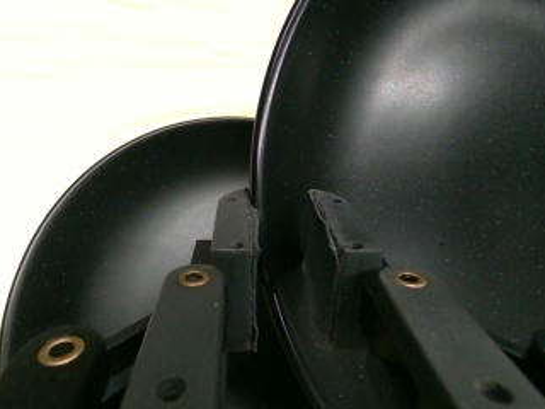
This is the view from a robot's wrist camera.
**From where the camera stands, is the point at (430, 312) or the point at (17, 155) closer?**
the point at (430, 312)

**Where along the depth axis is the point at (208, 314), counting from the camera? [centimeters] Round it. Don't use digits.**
six centimetres

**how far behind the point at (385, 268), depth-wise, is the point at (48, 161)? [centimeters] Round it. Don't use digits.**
twelve centimetres

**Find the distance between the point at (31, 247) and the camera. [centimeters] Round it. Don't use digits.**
thirteen centimetres

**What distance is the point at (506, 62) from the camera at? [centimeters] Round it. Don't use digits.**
sixteen centimetres

